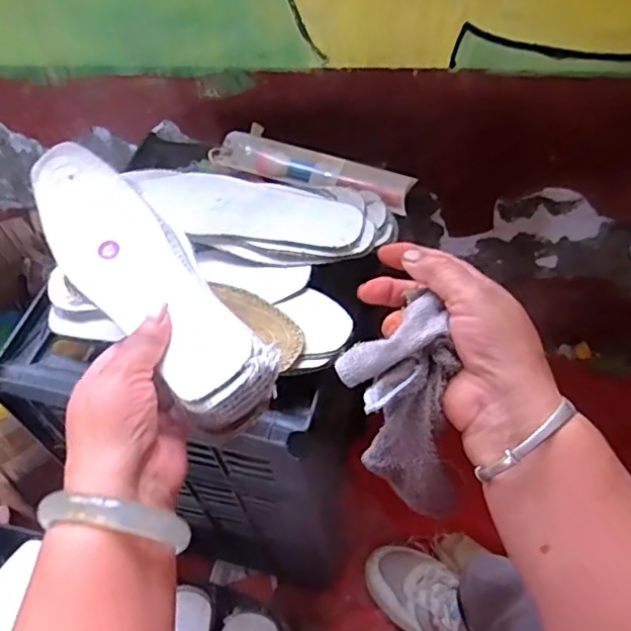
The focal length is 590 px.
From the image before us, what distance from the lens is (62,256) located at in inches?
15.63

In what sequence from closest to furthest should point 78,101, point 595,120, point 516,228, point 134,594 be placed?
point 134,594 < point 595,120 < point 78,101 < point 516,228

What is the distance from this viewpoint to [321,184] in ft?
1.892

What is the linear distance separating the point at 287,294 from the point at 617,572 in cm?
29.7

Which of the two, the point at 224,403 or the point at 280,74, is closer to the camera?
the point at 224,403

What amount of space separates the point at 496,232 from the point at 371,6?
1.214ft

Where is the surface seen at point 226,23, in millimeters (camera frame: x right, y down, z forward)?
(-100, -325, 653)

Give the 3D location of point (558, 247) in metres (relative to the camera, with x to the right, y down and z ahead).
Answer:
(0.358, -0.100, 0.863)

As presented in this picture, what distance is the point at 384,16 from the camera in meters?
0.629

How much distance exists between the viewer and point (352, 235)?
50.0cm

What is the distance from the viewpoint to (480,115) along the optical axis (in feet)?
2.296

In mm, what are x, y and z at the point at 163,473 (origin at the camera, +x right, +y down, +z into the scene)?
(-82, 85, 315)

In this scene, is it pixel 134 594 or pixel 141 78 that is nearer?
pixel 134 594

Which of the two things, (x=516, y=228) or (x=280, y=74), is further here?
(x=516, y=228)

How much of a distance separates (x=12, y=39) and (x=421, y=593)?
840mm

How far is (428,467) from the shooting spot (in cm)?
35.4

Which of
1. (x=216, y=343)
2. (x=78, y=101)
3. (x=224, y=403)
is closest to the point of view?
(x=224, y=403)

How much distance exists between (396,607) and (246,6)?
0.741 metres

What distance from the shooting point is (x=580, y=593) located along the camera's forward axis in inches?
11.44

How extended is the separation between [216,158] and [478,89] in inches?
12.38

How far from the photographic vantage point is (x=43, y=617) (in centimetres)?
25.7

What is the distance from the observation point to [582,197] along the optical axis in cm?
77.4

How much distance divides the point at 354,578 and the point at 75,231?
620 mm
